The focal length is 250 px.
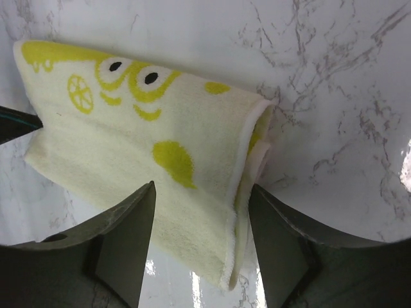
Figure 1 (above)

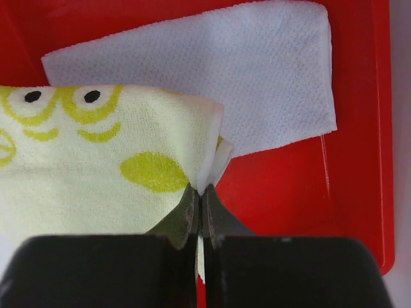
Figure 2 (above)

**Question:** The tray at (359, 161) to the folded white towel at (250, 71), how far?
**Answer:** 14 cm.

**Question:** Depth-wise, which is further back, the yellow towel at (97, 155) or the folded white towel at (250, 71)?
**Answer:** The folded white towel.

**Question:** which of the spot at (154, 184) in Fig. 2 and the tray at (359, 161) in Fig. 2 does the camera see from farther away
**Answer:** The tray at (359, 161) in Fig. 2.

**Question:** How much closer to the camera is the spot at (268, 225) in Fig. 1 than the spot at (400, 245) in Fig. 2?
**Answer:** 14 cm.

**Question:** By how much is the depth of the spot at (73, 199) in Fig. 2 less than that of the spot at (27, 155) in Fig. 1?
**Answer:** 10 cm.

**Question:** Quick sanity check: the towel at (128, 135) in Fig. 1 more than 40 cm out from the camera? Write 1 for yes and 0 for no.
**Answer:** 0

